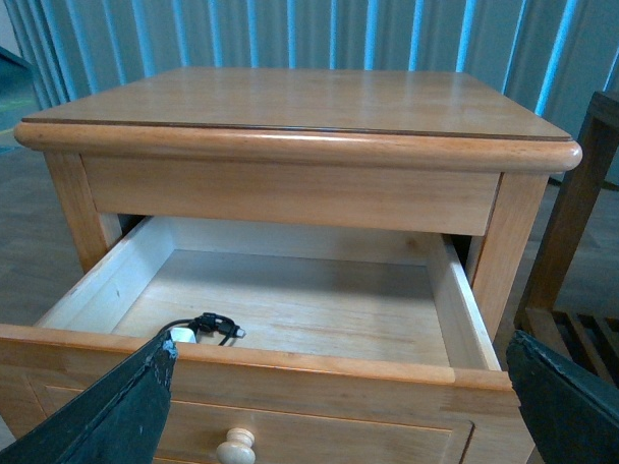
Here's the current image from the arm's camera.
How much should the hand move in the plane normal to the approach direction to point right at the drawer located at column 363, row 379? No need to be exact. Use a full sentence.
The sideways and vertical offset from the gripper's axis to the drawer located at column 363, row 379 is 3 cm to the right and 11 cm down.
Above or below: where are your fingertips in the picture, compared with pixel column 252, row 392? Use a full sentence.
The fingertips appear above pixel column 252, row 392 in the picture.
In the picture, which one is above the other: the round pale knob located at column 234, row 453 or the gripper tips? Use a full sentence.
The gripper tips appear above the round pale knob located at column 234, row 453 in the picture.
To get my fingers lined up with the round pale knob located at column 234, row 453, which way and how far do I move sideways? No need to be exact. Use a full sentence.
Laterally, the round pale knob located at column 234, row 453 lies away from the gripper tips by 5 cm to the left.
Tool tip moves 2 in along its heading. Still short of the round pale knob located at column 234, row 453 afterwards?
Yep.
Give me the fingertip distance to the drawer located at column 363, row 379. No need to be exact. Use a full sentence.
Measured from the fingertips, the drawer located at column 363, row 379 is 14 cm away.
